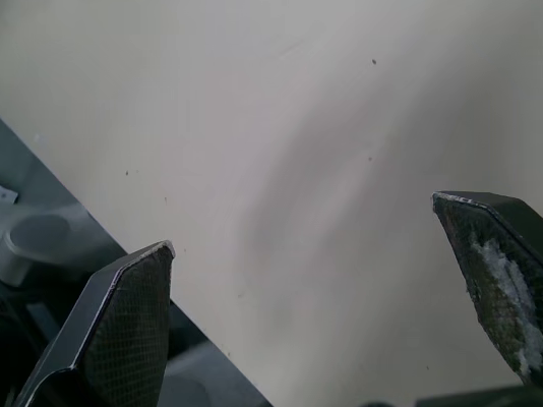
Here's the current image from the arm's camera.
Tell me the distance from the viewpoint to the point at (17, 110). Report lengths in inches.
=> approx. 10 in
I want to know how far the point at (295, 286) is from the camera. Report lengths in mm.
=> approx. 153 mm
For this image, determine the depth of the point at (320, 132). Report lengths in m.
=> approx. 0.17 m
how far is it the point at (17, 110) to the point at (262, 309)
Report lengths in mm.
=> approx. 220 mm
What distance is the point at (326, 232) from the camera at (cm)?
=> approx. 15 cm
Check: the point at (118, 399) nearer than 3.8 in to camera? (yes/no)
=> yes
